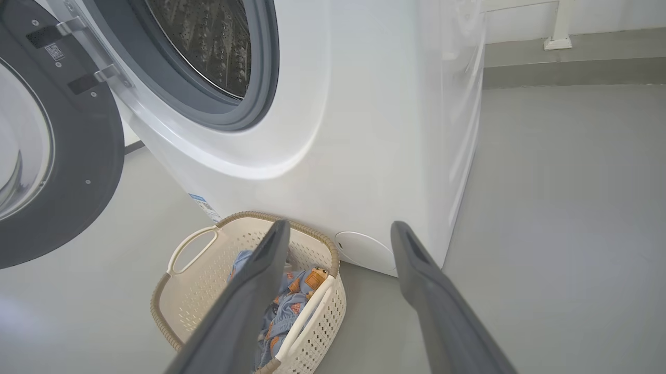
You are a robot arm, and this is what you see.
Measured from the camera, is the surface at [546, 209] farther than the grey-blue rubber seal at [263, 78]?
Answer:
yes
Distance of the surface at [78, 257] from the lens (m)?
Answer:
around 0.853 m
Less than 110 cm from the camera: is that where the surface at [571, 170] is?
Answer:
yes
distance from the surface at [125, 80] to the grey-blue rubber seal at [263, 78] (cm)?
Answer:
around 31.6 cm
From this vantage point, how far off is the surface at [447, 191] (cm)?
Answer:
around 36.5 cm
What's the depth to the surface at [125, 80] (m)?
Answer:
around 0.425 m
